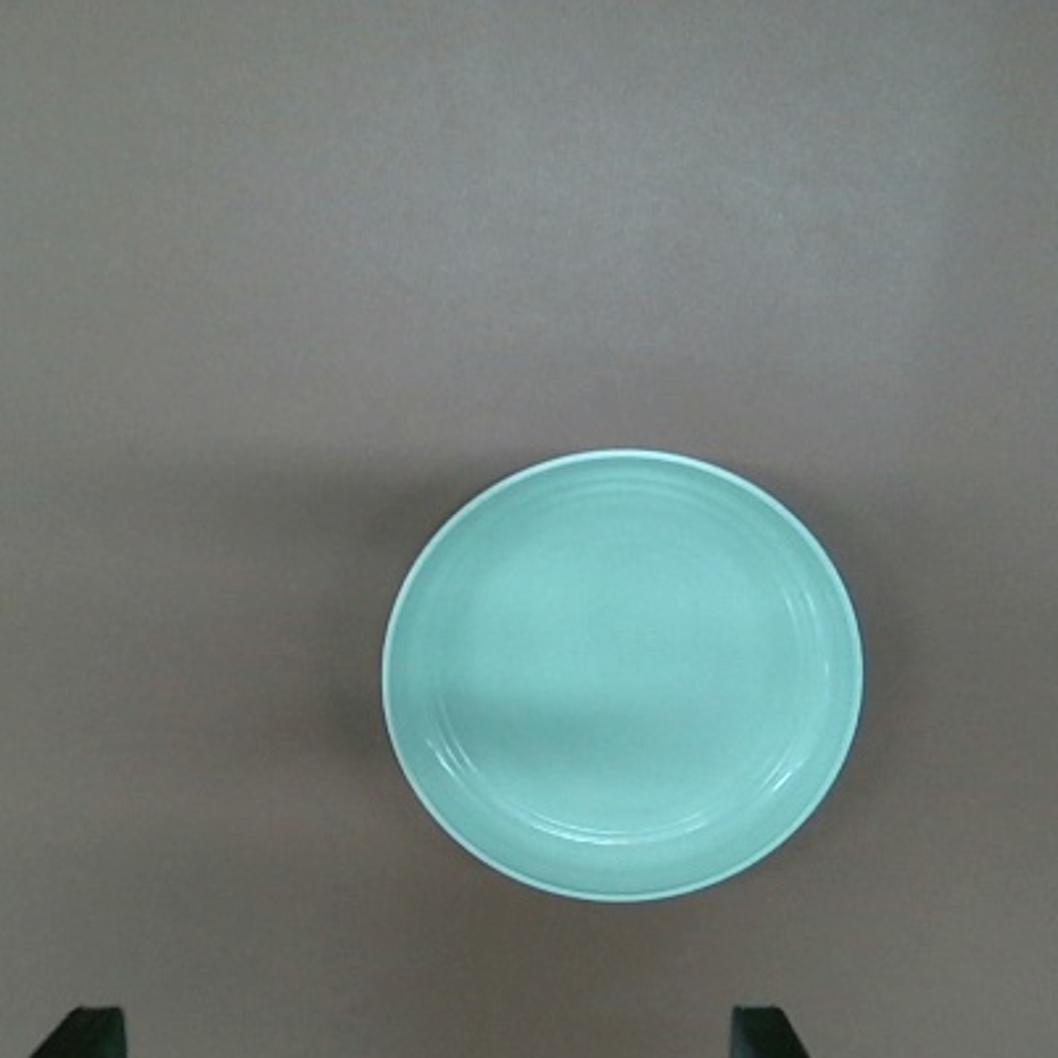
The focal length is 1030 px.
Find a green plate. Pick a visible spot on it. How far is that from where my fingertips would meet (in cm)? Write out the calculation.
Where the fingertips would meet: at (432, 1028), depth ≈ 16.4 cm
Green plate: at (626, 655), depth ≈ 44.1 cm
Ahead = object depth − fingertip depth = 44.1 − 16.4 = 27.7 cm
Right of the fingertips ≈ 6.6 cm
Down from the fingertips ≈ -5.6 cm
Total distance = √(ahead² + right² + down²) = √(27.7² + 6.6² + (-5.6)²) = 29.0 cm
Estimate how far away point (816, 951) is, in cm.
48.3
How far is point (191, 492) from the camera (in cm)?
43.7
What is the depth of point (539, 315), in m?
0.41
